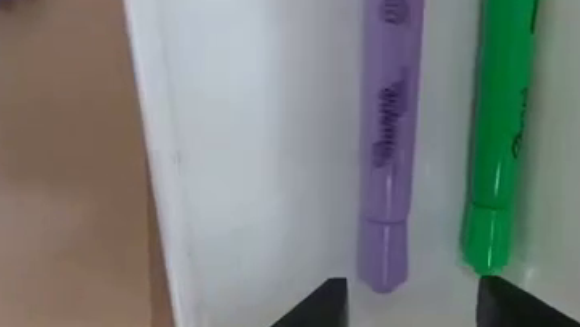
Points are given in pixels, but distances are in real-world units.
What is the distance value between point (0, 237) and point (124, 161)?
0.04m

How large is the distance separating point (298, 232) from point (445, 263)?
6.3 cm

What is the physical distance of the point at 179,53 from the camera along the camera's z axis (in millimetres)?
164

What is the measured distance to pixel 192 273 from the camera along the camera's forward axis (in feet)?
0.59

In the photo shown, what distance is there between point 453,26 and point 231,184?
0.304ft

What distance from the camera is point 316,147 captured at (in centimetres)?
18.0

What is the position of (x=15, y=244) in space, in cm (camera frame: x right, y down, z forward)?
(-8.2, 2.5, 17.0)

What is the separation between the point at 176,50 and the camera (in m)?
0.16

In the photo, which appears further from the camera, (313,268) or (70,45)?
(313,268)

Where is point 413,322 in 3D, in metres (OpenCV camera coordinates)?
(0.047, 0.060, 0.190)

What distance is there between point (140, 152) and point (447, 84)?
105mm

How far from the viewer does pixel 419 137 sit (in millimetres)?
187

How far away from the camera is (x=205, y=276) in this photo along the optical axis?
182mm

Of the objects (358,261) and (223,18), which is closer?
(223,18)

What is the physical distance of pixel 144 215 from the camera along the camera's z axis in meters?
0.18

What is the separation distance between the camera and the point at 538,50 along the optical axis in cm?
17.6

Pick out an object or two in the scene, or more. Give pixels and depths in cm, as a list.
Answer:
- purple marker (385, 95): 16.6 cm
- green marker (505, 95): 17.3 cm
